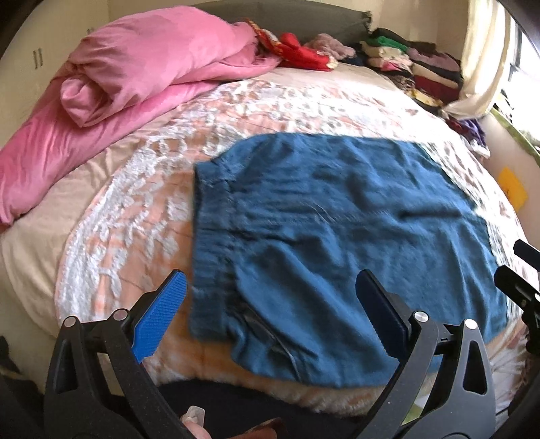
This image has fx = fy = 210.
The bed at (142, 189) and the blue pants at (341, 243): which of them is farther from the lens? The bed.
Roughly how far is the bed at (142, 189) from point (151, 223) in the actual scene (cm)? 7.7 cm.
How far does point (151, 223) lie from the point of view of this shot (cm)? 21.4 cm.
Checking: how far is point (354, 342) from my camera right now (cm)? 14.4 cm.
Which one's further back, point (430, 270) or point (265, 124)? Point (265, 124).
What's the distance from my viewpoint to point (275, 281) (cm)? 16.8 cm.
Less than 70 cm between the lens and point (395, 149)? Yes.
